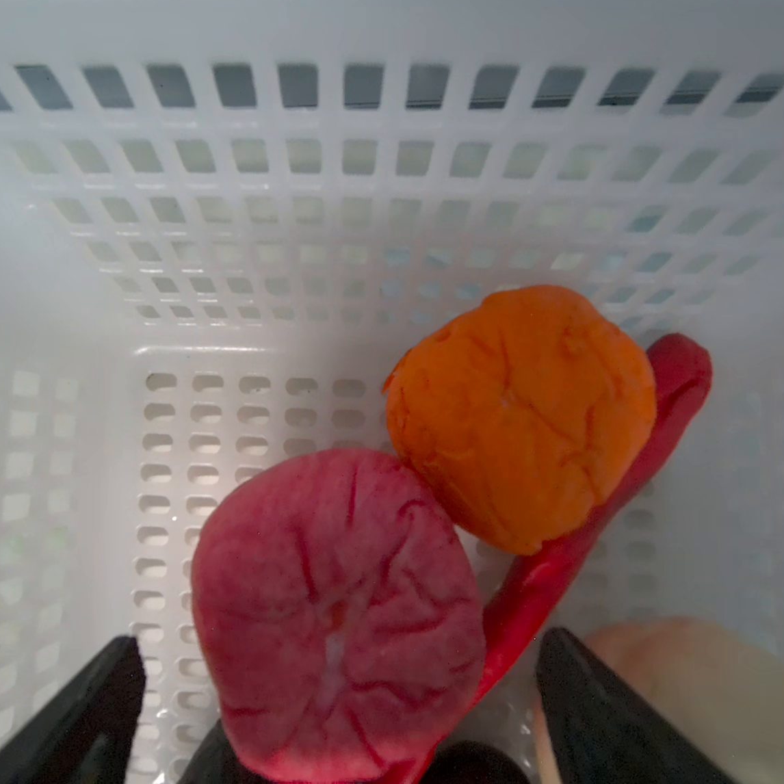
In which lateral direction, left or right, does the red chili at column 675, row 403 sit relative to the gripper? Right.
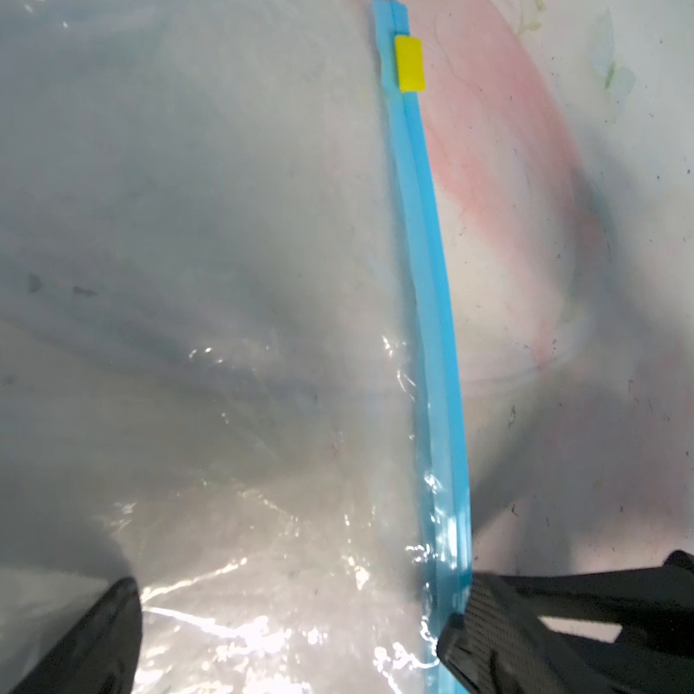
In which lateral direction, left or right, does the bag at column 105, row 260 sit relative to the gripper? Left.
